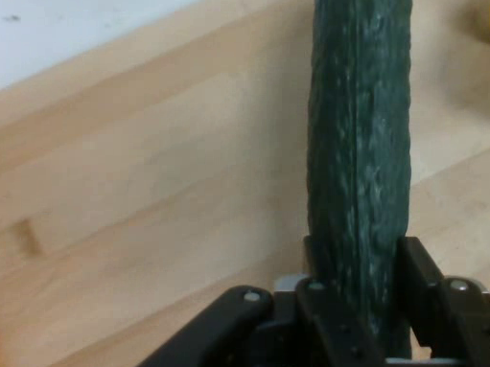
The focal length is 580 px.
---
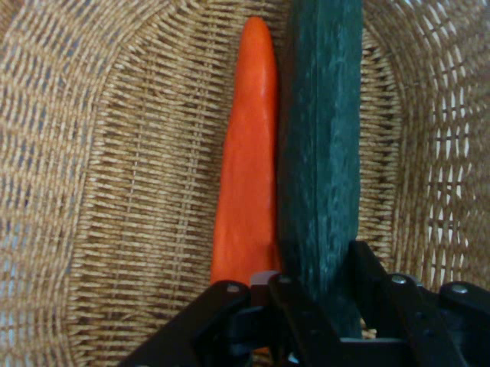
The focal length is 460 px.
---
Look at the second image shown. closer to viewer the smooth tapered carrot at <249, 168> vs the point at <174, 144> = The smooth tapered carrot at <249, 168>
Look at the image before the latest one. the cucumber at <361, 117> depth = 17 centimeters
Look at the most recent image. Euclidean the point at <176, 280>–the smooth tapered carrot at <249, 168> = 8 centimeters
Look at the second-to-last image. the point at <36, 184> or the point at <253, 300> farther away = The point at <36, 184>
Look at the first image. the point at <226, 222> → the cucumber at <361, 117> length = 12 centimeters
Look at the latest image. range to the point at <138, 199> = 26 centimeters
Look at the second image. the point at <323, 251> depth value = 17 centimeters
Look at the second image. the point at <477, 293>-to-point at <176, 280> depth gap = 11 centimeters
